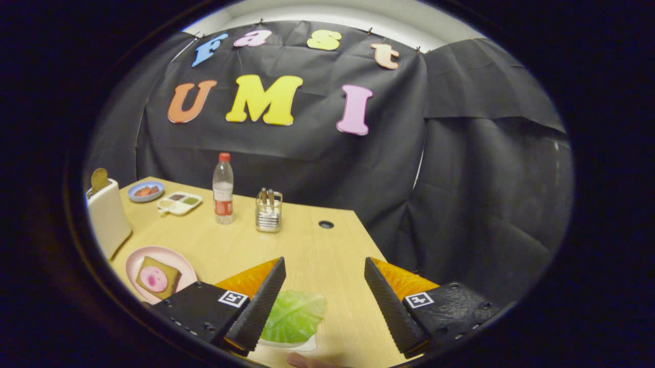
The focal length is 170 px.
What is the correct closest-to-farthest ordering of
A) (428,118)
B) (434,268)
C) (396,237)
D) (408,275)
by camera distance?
1. (408,275)
2. (434,268)
3. (428,118)
4. (396,237)

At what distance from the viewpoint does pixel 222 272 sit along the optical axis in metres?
0.241

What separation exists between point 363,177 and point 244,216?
596 mm

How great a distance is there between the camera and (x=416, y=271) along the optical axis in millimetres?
693

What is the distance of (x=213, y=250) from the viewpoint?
0.293 m

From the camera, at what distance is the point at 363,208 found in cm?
87.4

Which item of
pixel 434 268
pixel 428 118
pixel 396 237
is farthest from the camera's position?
pixel 396 237

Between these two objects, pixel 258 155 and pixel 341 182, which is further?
pixel 341 182

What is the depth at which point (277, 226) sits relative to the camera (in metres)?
0.463

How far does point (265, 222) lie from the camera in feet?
1.470

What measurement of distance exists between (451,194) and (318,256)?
645 mm

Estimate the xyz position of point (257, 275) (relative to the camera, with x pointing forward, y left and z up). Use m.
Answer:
(0.101, 0.059, -0.079)

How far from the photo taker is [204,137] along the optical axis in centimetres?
60.8

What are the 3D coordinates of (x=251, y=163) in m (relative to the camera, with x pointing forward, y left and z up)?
(0.712, 0.384, 0.131)

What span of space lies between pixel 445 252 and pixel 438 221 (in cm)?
18.3

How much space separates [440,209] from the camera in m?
0.655

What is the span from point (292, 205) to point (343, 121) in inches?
19.96

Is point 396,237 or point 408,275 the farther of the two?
point 396,237

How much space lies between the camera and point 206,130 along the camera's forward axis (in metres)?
0.601

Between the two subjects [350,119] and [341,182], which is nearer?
[350,119]

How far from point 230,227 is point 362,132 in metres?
0.730

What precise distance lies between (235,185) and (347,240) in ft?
2.003

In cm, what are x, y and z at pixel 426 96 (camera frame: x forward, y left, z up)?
(70.8, -56.2, 62.5)
